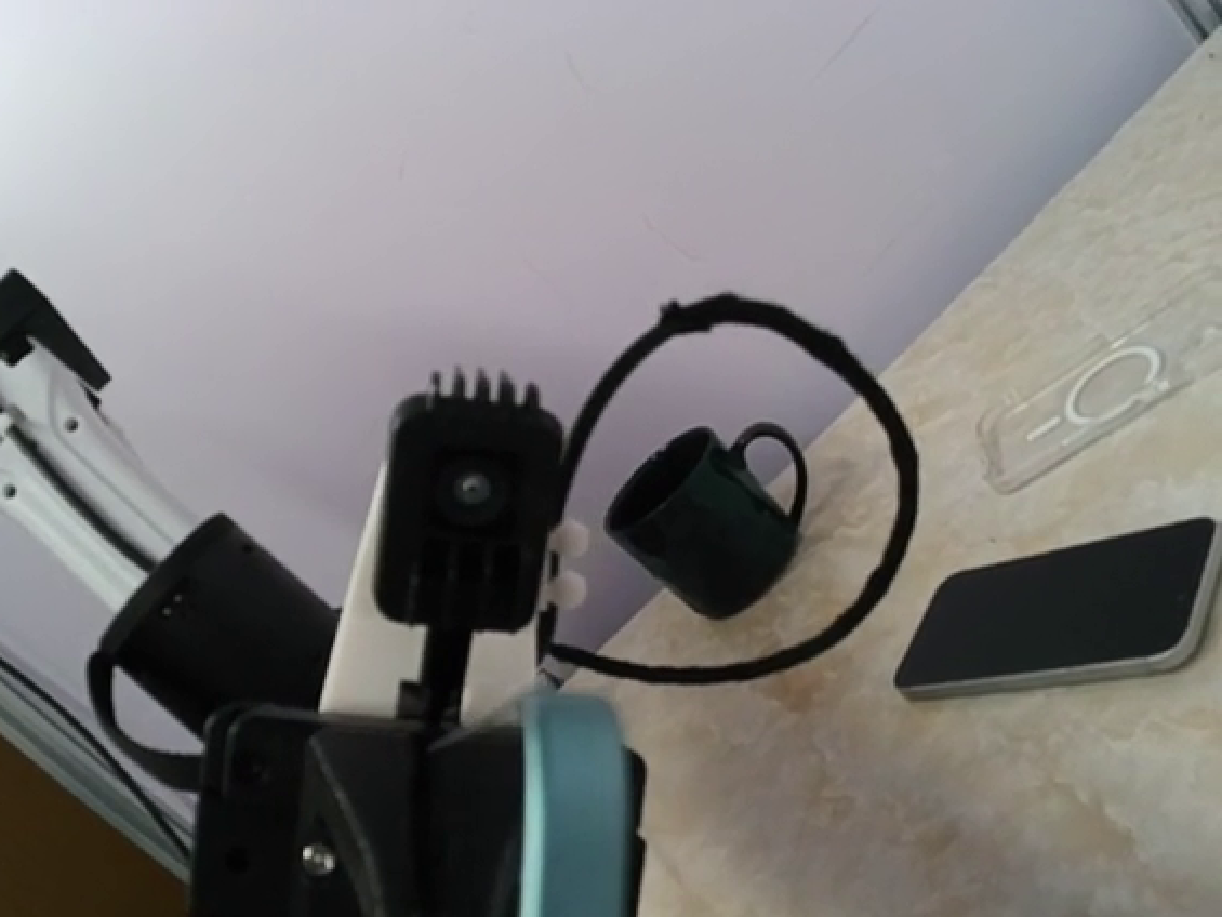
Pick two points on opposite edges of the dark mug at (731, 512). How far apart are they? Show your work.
Real size ≈ 10.7 cm
Edges: (660, 450), (788, 563)
Size in pixels = √((788 - 660)² + (563 - 450)²) = 171 px
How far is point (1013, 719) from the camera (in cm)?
40.6
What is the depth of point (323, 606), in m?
0.329
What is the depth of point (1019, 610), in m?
0.436
